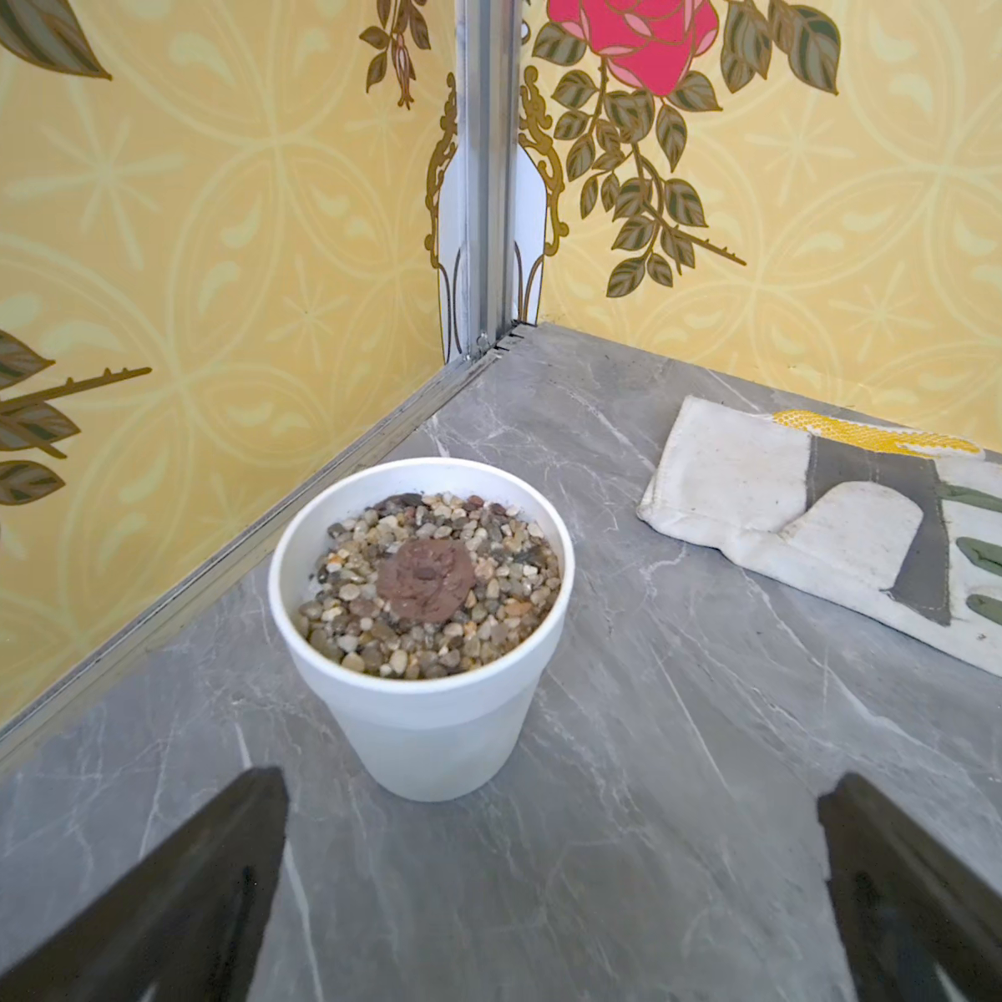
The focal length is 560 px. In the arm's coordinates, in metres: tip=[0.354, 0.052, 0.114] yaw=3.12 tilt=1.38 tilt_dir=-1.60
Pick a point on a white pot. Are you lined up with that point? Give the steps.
White pot: at (433, 732)
Going straight down, the gripper lands at: (514, 996)
Gap right in the image ≈ -0.027 m
Gap up in the image ≈ 0.040 m
Image right, in the arm's axes = (cos(yaw), sin(yaw)) = (cos(3.12), sin(3.12)) = (-1.000, 0.022)
Image up, in the arm's axes = (-sin(yaw), cos(yaw)) = (-0.022, -1.000)
Move = gap right * image right + gap up * image up = -0.027 * (-1.000, 0.022) + 0.040 * (-0.022, -1.000) = (0.026, -0.041) m
Target = tip + move = (0.354, 0.052) + (0.026, -0.041) = (0.380, 0.011) m
Distance to move = sqrt(0.026^2 + (-0.041)^2) = 0.049 m
Lined up (within 0.02 m)? 0.049 >= 0.02, so no
